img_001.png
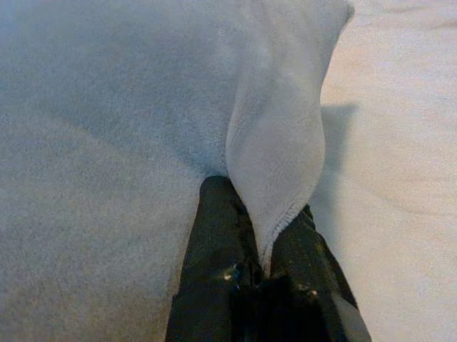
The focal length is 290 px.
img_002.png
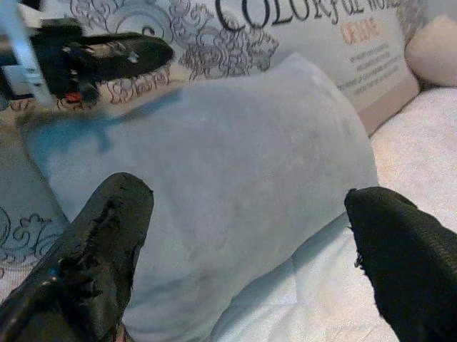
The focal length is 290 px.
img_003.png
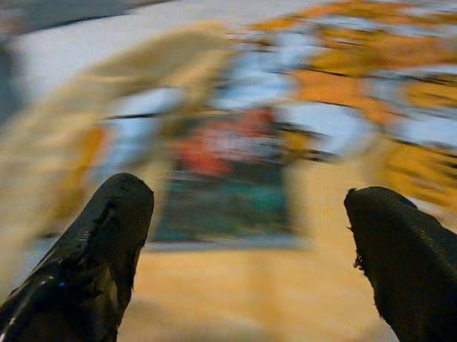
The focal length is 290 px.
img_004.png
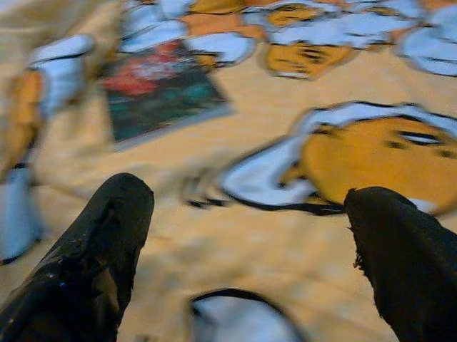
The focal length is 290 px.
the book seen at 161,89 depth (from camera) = 14.7 inches
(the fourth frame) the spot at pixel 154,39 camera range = 20.3 inches
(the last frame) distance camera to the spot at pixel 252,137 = 11.5 inches
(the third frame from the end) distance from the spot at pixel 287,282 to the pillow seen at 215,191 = 5.5 inches
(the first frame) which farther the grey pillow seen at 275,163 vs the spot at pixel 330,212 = The spot at pixel 330,212
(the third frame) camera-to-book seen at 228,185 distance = 11.3 inches
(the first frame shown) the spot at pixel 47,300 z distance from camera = 2.7 inches
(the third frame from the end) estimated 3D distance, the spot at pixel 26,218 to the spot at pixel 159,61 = 7.1 inches
